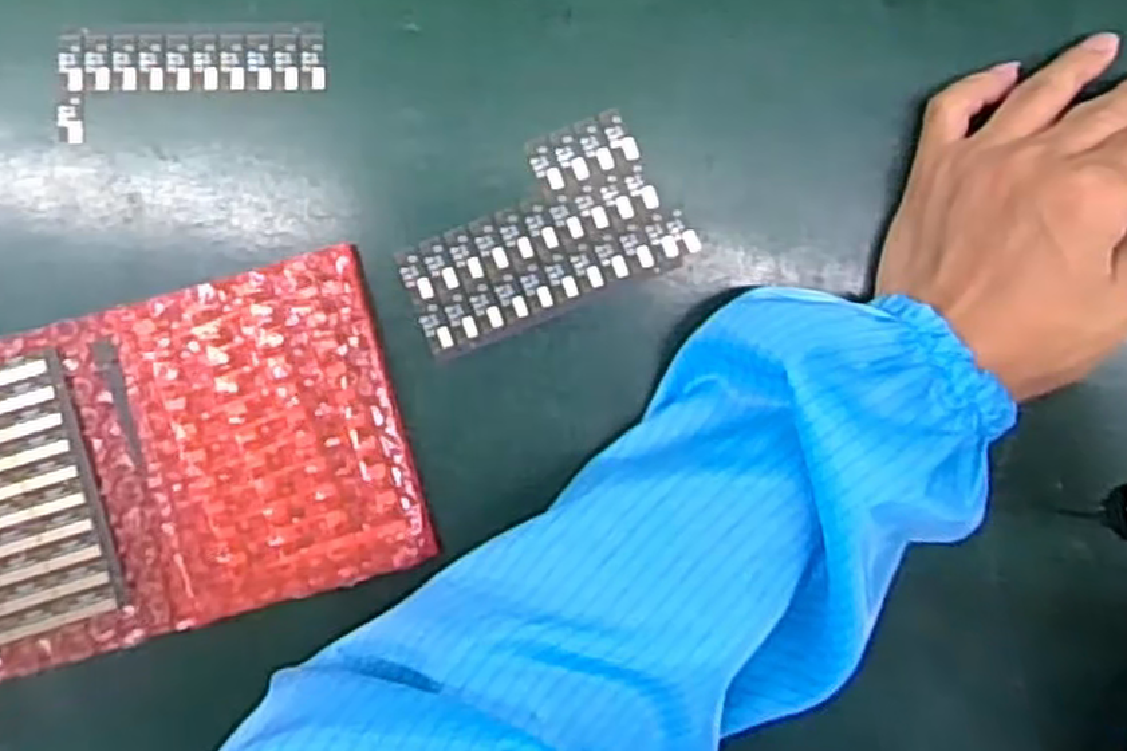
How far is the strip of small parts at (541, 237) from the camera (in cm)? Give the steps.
Edges: (404, 287), (656, 186)
True size ~ 10.2 cm
Apparent size = sqrt((656 - 404)**2 + (287 - 186)**2) = 271 px
Focal length ~ 1030 px
Depth = focal length * true size / apparent size = 1030 * 10.2 / 271 = 38.8 cm
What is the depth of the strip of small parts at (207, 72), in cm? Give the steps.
Edges: (57, 92), (324, 33)
True size ~ 10.2 cm
Apparent size = sqrt((324 - 57)**2 + (92 - 33)**2) = 273 px
Depth = focal length * true size / apparent size = 1030 * 10.2 / 273 = 38.5 cm
